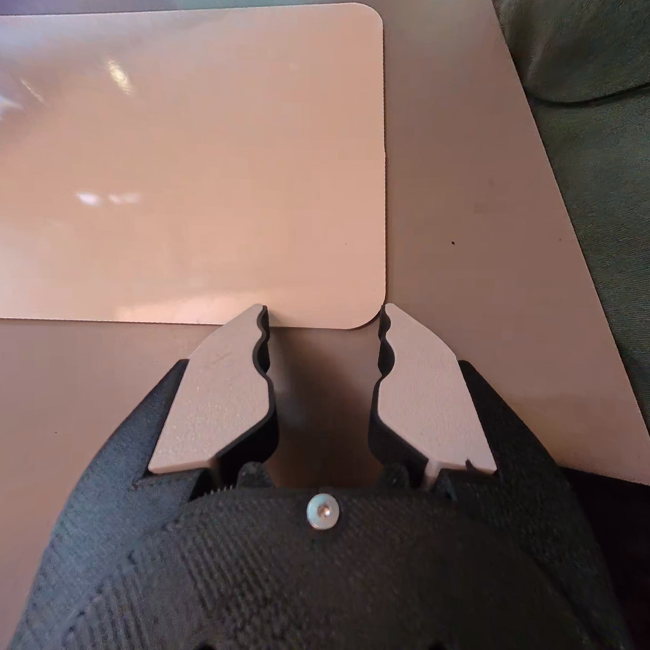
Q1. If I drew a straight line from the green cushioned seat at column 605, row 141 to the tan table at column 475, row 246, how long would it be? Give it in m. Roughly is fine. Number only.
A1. 0.07

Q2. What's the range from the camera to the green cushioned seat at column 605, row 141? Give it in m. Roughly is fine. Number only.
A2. 0.14

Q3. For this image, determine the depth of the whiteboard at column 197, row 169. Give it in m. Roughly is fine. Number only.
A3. 0.17

